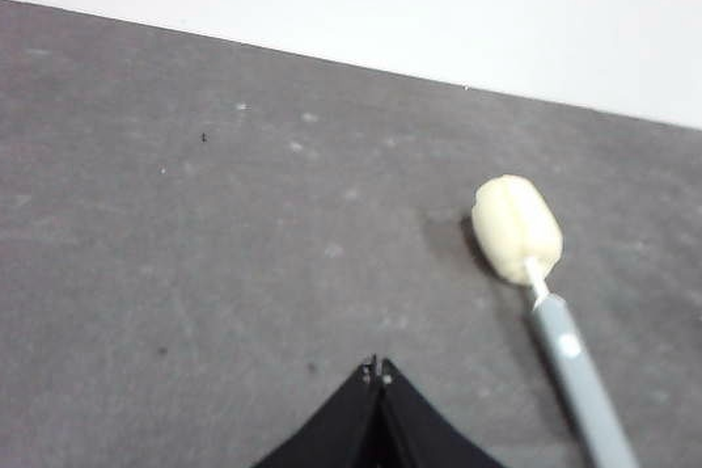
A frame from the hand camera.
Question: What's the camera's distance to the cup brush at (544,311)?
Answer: about 35.9 centimetres

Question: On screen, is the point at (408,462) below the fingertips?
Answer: yes

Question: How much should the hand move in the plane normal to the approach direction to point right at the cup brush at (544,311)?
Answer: 10.1 centimetres to the right, 8.3 centimetres down

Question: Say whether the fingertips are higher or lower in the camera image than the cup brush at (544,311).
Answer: lower

